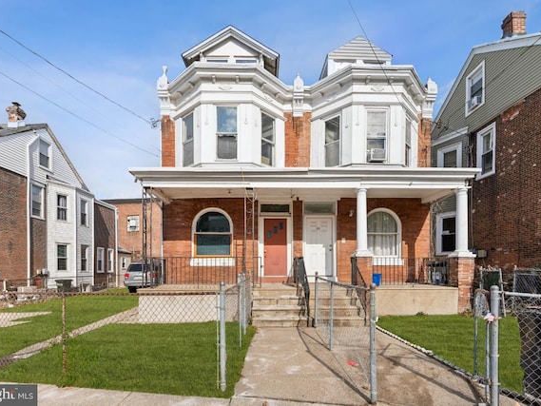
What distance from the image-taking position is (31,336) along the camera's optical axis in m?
7.54

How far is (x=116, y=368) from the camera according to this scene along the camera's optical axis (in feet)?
17.0

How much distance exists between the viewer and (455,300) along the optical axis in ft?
31.4

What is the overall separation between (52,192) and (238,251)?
43.8 ft

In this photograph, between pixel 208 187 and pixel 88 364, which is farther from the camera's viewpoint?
pixel 208 187

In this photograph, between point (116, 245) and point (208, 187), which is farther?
point (116, 245)

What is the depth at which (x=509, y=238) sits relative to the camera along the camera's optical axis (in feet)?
41.5

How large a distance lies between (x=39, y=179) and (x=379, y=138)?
17.0m

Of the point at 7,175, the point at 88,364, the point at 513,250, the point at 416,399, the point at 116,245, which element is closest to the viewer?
the point at 416,399

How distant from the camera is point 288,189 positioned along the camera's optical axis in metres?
10.7

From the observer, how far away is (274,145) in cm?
1223

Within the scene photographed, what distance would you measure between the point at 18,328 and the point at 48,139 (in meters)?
13.9

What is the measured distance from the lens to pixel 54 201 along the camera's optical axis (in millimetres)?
19134

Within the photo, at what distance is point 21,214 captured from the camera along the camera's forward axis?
16.7 meters

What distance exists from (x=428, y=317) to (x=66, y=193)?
19.5 m

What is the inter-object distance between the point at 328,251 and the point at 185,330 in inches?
229

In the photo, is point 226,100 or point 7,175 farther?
point 7,175

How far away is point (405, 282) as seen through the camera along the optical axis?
37.6 ft

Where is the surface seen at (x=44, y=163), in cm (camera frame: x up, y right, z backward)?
(215, -1216, -1894)

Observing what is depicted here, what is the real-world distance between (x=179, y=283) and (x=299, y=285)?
13.2 feet

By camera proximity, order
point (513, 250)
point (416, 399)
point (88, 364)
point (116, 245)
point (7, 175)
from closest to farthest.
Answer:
point (416, 399) < point (88, 364) < point (513, 250) < point (7, 175) < point (116, 245)

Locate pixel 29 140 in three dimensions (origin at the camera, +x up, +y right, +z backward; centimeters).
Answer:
(312, -1192, -1748)

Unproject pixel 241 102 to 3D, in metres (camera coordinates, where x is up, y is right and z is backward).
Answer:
(3.27, -0.92, -11.34)
